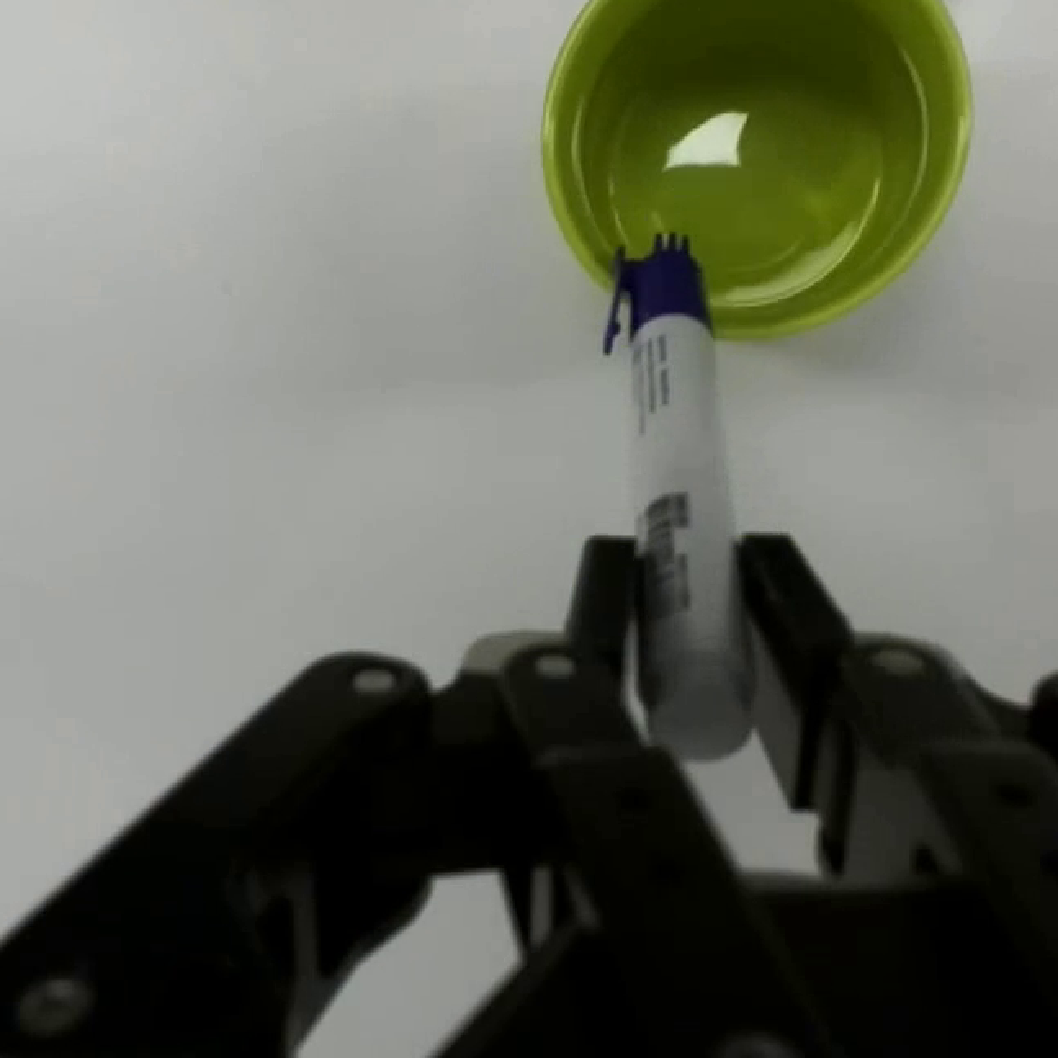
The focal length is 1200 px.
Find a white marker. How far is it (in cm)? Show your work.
Position in the image: (694, 627)
Edges: (636, 502), (729, 492)
Apparent size = sqrt((729 - 636)**2 + (502 - 492)**2) = 94 px
Real size ~ 1.3 cm
Depth = focal length * real size / apparent size = 1200 * 1.3 / 94 = 16.6 cm
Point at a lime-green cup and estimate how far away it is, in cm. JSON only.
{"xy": [759, 98], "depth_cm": 30.2}
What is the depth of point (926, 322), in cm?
33.2
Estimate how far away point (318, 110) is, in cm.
35.9
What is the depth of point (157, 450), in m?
0.385
